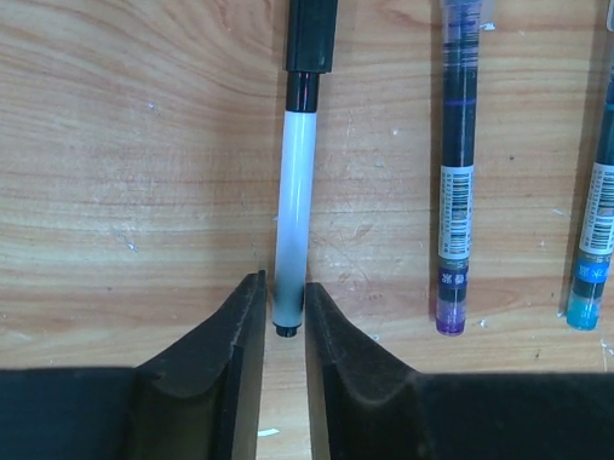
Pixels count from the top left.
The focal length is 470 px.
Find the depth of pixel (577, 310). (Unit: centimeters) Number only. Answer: 17
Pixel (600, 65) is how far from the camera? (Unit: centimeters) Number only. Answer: 15
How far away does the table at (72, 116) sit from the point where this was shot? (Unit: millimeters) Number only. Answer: 128
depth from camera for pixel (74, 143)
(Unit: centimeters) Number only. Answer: 13
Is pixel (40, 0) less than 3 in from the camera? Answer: No
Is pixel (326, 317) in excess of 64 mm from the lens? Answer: Yes
